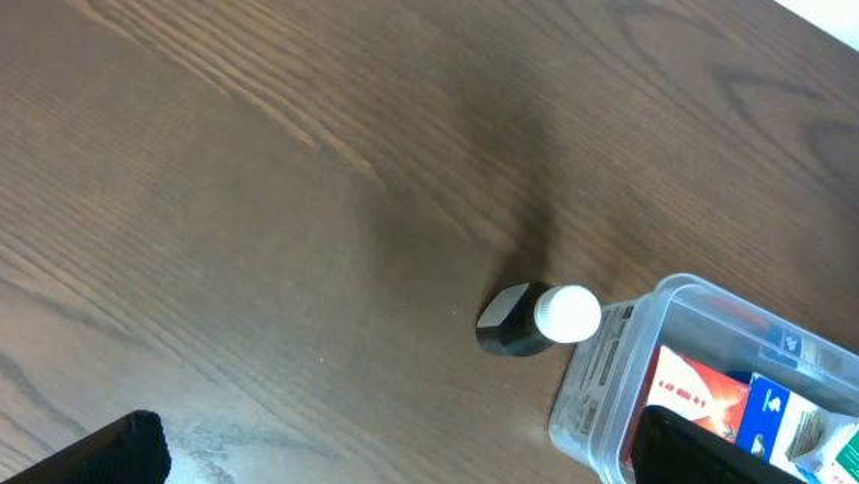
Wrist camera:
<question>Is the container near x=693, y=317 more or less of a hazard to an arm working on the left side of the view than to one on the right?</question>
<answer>less</answer>
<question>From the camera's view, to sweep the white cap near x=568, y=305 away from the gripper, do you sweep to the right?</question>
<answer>yes</answer>
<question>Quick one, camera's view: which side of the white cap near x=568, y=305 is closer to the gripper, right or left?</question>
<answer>left</answer>
